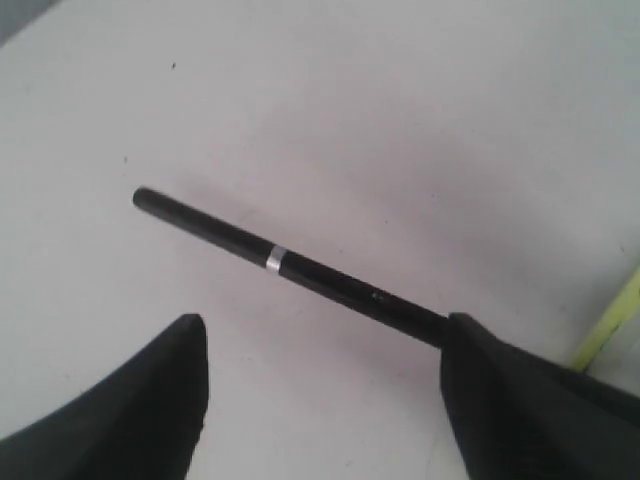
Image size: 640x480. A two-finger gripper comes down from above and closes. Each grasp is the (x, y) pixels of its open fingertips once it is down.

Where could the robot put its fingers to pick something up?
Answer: [[269, 308], [304, 234]]

